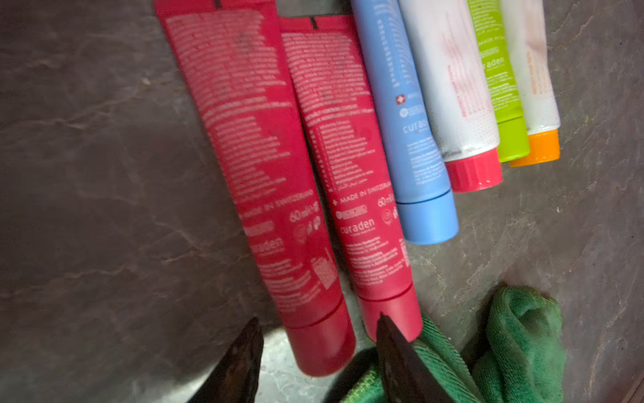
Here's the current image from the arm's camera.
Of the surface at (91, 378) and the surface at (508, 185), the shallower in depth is the surface at (91, 378).
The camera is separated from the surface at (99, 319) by 8.3cm.
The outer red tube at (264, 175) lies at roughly 8.0cm from the camera.
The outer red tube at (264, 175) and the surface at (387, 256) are 6.2cm apart.
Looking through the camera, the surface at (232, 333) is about 10.2cm away.
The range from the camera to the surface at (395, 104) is 10.5cm.
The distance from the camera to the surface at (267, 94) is 8.0cm.
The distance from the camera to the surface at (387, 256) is 10.1cm.
